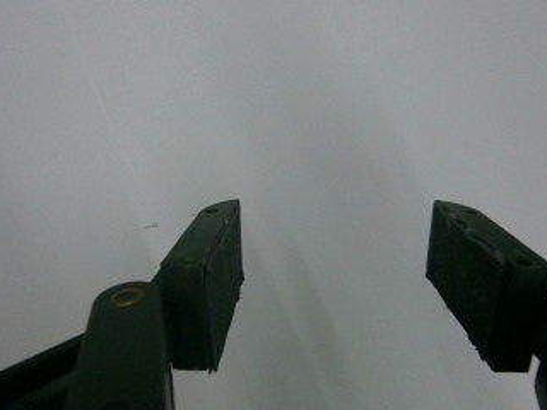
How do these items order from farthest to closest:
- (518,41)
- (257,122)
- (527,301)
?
(518,41) > (257,122) > (527,301)

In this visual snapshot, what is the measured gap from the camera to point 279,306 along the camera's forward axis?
0.556ft

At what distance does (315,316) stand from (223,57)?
0.441ft

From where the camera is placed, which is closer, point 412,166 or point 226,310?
point 226,310

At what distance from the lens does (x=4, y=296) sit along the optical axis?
15.7cm

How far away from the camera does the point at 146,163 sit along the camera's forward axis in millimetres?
173

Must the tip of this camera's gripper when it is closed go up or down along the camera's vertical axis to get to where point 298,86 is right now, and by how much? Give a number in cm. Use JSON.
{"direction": "up", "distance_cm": 7.0}

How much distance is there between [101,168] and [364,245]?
127 millimetres

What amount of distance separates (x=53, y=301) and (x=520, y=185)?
24.0cm

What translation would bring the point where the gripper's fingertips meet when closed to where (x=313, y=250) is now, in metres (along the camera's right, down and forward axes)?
(0.001, 0.013, 0.066)

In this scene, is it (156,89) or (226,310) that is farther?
(156,89)

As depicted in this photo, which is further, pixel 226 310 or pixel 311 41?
pixel 311 41

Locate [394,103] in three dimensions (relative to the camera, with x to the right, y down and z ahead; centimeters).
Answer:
(6.6, -5.6, 19.8)

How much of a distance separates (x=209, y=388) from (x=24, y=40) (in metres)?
0.175

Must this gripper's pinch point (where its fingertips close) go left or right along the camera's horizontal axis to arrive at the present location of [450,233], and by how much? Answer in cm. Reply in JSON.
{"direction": "right", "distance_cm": 2.6}

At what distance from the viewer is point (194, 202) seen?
0.172 metres

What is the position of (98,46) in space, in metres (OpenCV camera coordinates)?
(-0.081, -0.074, 0.179)

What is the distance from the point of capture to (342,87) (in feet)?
0.638

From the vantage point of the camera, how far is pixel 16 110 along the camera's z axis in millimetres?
169

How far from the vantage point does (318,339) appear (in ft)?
0.556

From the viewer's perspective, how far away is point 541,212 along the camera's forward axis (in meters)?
0.200

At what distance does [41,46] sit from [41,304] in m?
0.114

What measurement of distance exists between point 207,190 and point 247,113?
43 millimetres

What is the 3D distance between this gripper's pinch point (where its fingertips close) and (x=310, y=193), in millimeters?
71

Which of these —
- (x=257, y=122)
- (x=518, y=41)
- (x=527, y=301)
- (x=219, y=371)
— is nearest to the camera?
(x=527, y=301)

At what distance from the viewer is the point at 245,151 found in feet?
0.592

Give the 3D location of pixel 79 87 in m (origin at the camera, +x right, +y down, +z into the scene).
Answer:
(-0.087, -0.053, 0.175)
